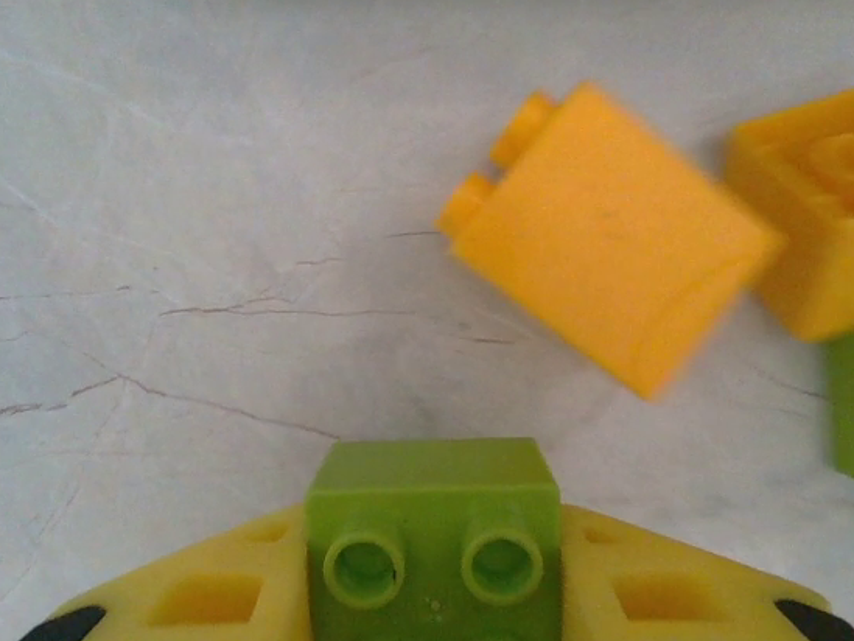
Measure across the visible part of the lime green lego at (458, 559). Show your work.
Real span ≈ 3.1 cm
Edges: (308, 559), (560, 559)
Apparent span = 560 − 308 = 252 px
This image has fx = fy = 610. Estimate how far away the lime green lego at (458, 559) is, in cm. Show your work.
Depth = focal length × real span ÷ apparent span = 610 × 3.1 ÷ 252 = 7.5 cm
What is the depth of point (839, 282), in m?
0.100
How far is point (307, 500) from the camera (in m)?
0.075
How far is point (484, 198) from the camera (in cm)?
9.0
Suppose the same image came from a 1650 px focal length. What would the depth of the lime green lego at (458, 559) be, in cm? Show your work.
Depth = focal length × real span ÷ apparent span = 1650 × 3.1 ÷ 252 = 20.3 cm
